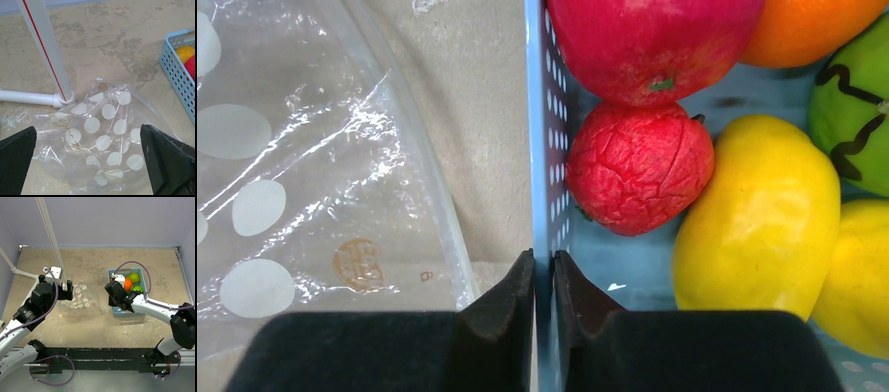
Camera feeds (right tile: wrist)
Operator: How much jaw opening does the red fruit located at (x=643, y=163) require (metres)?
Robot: 0.059 m
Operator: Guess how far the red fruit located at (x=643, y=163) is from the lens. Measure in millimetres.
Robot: 146 mm
